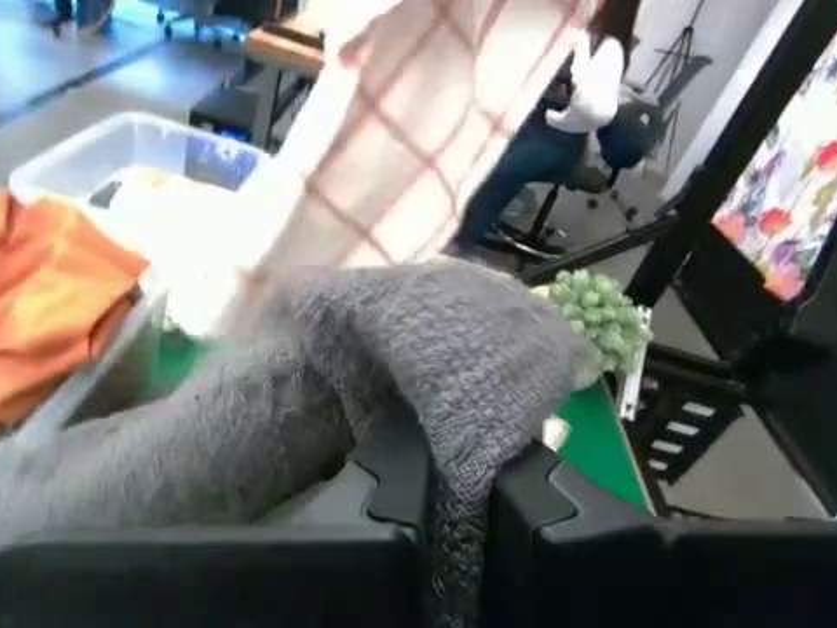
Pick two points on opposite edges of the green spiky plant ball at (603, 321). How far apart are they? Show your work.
Physical size ≈ 16.3 cm
Edges: (576, 270), (628, 369)
Apparent size = sqrt((628 - 576)^2 + (369 - 270)^2) = 112 px
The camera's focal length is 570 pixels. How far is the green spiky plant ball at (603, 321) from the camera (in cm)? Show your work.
Depth = focal length * physical size / apparent size = 570 * 16.3 / 112 = 83.0 cm
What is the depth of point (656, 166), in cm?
413.0
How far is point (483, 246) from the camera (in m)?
2.799
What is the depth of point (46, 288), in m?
0.380
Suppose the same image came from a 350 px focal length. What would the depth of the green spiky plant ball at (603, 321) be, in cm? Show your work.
Depth = focal length * physical size / apparent size = 350 * 16.3 / 112 = 50.9 cm
